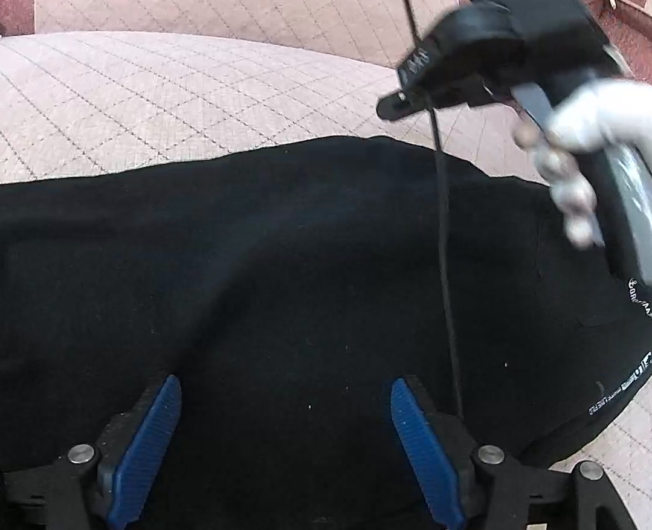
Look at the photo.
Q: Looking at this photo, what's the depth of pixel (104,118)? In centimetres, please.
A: 20.0
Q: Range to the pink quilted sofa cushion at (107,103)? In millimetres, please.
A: 212
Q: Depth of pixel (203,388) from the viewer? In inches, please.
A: 4.6
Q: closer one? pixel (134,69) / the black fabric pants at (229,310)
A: black fabric pants at (229,310)
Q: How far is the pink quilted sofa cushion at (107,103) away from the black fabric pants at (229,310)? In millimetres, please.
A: 193
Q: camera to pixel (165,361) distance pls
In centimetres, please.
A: 11.8
